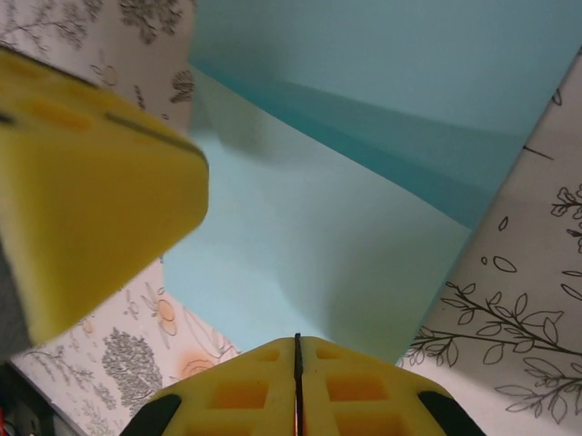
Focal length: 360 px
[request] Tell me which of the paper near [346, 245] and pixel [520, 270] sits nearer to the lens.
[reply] pixel [520, 270]
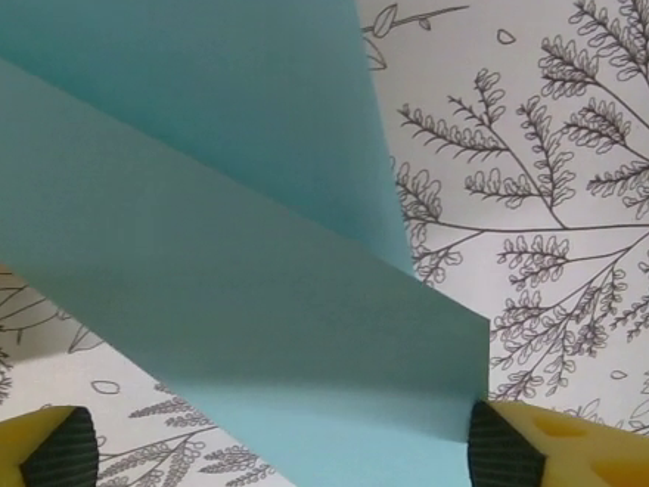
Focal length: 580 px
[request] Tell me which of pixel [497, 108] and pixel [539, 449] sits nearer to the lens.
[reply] pixel [539, 449]
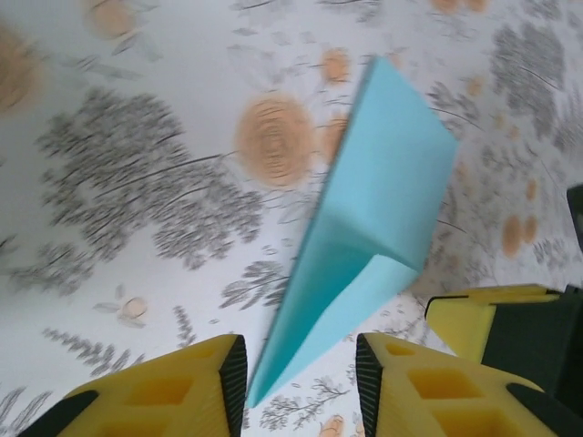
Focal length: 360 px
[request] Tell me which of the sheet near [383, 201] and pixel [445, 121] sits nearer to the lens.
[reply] sheet near [383, 201]
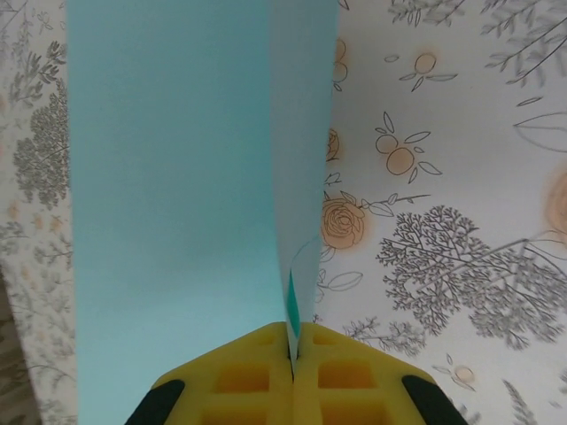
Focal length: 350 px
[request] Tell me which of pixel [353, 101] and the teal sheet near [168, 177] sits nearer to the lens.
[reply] pixel [353, 101]
